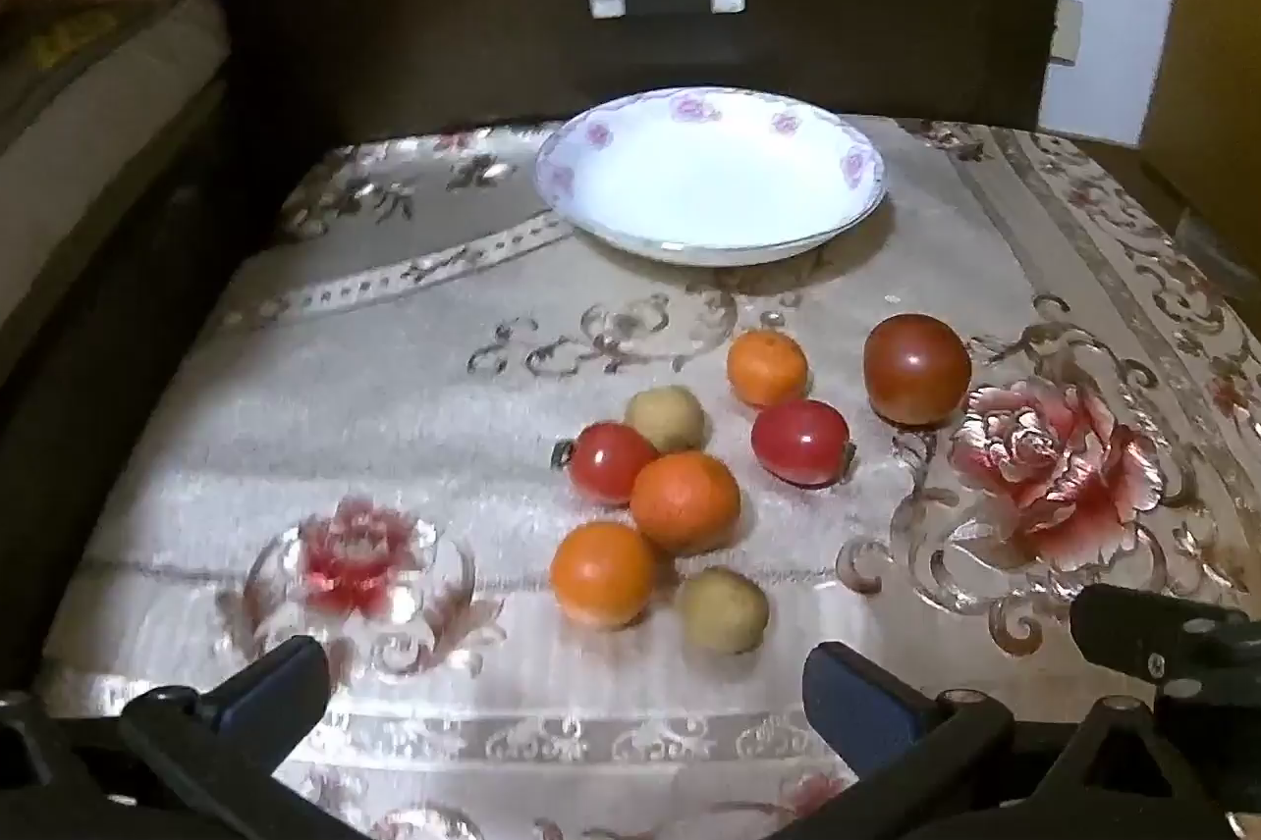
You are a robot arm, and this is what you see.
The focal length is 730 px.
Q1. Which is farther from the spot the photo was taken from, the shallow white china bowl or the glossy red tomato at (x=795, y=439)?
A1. the shallow white china bowl

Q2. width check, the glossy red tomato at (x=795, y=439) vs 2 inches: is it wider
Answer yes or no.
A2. no

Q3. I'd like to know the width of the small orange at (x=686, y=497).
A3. about 1.3 inches

